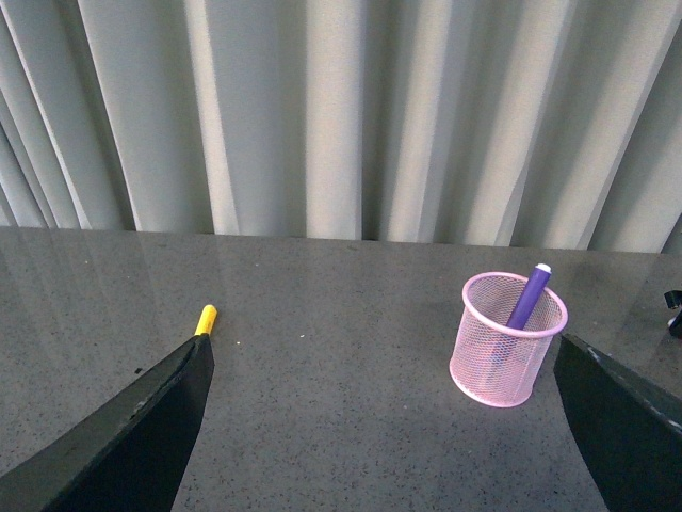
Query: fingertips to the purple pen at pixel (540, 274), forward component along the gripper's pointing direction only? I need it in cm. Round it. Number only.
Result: 25
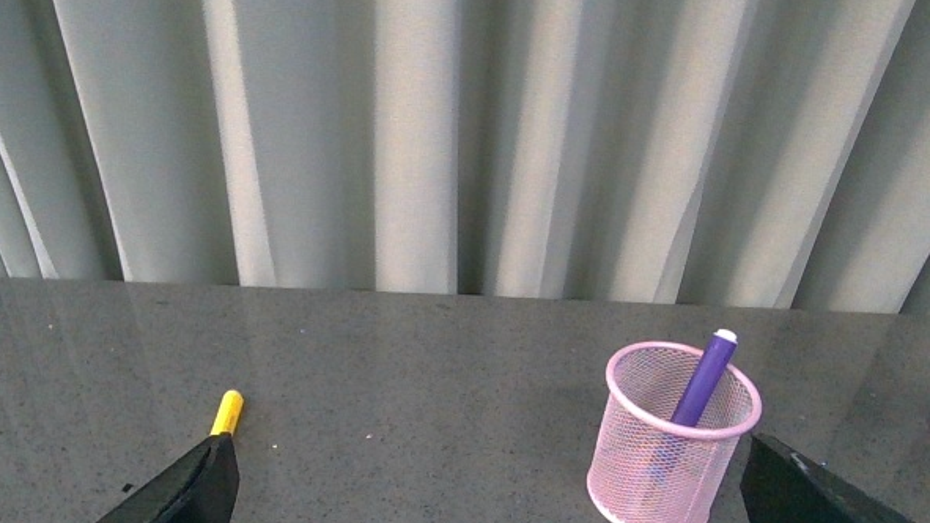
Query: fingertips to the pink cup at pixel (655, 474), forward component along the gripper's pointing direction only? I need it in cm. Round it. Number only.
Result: 20
